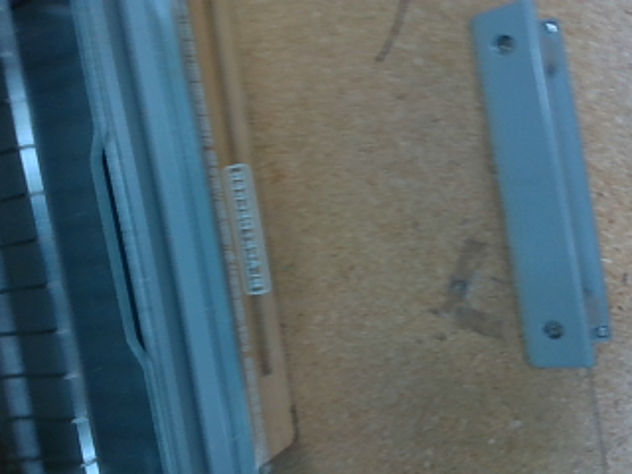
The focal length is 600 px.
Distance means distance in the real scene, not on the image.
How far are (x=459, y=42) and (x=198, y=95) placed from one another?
12.6 centimetres

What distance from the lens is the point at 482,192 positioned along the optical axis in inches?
11.22

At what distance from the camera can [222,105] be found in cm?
32.2

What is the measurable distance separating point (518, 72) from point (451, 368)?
0.152 metres

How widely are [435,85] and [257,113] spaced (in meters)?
0.103

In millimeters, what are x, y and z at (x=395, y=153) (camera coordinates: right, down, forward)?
(35, -42, 303)

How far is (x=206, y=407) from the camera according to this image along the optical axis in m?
0.287

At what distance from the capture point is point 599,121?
0.847 ft

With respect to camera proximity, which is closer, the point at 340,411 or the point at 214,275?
the point at 214,275

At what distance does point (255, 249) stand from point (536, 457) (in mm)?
165

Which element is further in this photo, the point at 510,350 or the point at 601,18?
the point at 510,350

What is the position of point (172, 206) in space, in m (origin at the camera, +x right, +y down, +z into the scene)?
(-0.072, -0.014, 0.282)

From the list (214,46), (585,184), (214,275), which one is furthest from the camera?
(214,46)

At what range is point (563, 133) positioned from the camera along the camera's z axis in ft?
0.765

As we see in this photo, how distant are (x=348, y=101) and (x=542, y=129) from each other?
12.2 cm

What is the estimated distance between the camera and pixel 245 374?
0.286 m

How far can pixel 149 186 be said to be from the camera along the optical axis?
0.918 feet

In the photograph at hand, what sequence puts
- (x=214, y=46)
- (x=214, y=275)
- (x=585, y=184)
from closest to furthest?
(x=585, y=184)
(x=214, y=275)
(x=214, y=46)

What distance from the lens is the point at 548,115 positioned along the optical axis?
0.697 ft

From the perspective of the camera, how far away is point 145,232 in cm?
27.7

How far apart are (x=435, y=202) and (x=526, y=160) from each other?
8.2 cm

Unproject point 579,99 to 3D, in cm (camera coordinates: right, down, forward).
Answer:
(10.9, -5.8, 26.1)

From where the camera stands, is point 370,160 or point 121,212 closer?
point 121,212
